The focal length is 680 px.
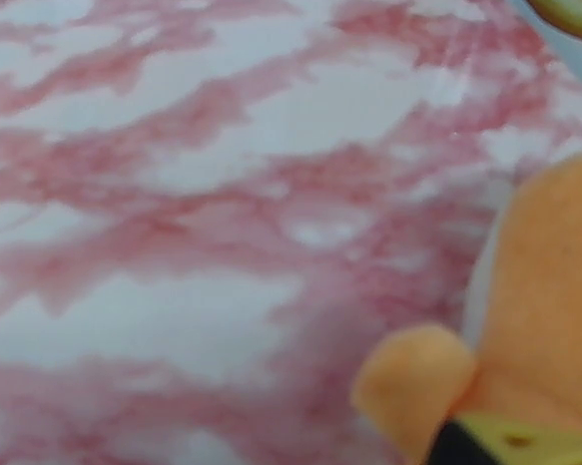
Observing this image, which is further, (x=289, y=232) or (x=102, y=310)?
(x=289, y=232)

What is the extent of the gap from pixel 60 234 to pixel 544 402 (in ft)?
0.590

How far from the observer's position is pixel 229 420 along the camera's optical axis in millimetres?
203

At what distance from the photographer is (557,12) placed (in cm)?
43.5

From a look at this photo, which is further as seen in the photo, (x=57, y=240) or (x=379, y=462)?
(x=57, y=240)

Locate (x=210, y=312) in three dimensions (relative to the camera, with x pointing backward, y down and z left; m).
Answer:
(-0.229, 0.028, 0.027)

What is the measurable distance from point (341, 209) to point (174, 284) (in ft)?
0.251

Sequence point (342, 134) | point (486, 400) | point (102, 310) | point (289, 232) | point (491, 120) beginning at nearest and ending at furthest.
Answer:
point (486, 400) < point (102, 310) < point (289, 232) < point (342, 134) < point (491, 120)

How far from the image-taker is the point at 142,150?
276mm

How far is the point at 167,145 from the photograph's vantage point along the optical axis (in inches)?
11.05

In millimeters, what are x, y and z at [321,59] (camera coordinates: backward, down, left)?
(-338, -88, -18)

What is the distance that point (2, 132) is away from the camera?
27.1 cm

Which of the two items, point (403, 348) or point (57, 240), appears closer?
point (403, 348)

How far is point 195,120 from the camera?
0.294 metres

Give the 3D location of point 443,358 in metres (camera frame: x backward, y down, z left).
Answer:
(-0.157, 0.031, -0.038)

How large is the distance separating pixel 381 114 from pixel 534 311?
17.2 centimetres

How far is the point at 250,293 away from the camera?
0.236m

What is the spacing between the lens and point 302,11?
0.367 metres

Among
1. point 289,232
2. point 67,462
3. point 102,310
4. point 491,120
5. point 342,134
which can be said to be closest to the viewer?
point 67,462

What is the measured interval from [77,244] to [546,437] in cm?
19.3

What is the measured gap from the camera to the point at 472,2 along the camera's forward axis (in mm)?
406

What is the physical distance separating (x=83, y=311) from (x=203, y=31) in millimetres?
183

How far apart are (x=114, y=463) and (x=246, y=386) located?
0.161 feet
